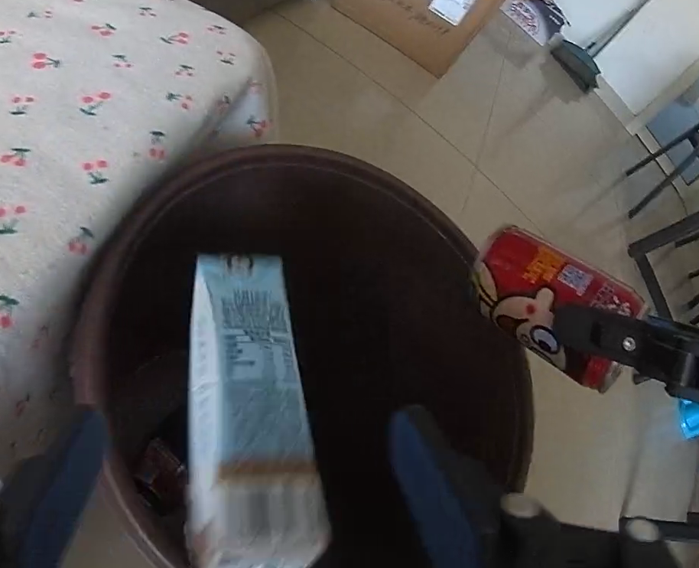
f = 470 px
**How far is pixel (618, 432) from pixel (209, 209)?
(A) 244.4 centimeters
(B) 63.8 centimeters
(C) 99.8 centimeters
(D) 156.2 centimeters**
(C)

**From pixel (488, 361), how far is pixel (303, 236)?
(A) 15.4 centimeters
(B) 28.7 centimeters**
(A)

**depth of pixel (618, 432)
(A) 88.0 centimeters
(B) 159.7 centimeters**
(A)

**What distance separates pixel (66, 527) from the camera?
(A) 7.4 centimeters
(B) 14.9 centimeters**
(A)

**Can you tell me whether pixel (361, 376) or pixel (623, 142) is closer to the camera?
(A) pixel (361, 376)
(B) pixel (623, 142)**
(A)

